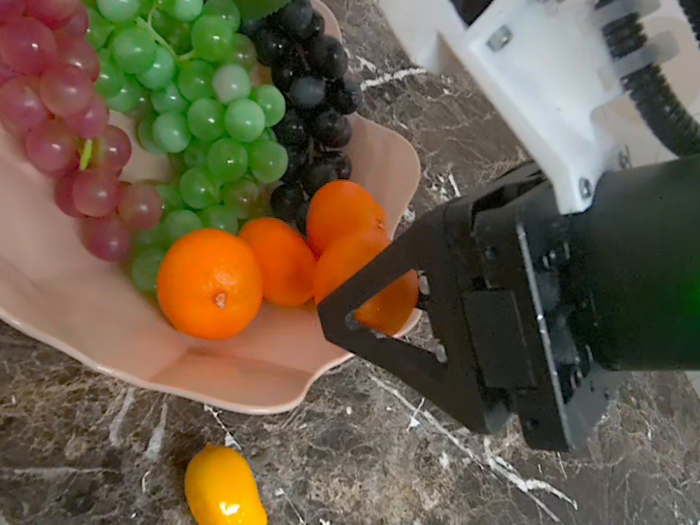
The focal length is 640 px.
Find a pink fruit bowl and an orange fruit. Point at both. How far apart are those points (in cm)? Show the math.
Pink fruit bowl: at (47, 262), depth: about 24.7 cm
Orange fruit: at (211, 278), depth: about 25.1 cm
Gap across the image: about 6.3 cm
Depth gap = 25.1 - 24.7 = 0.4 cm
Straight-line distance = sqrt(gap across the image^2 + depth gap^2) = sqrt(6.3^2 + 0.4^2) = 6.3 cm
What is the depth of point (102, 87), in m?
0.277
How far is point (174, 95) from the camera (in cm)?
30.3
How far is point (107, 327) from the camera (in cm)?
23.6
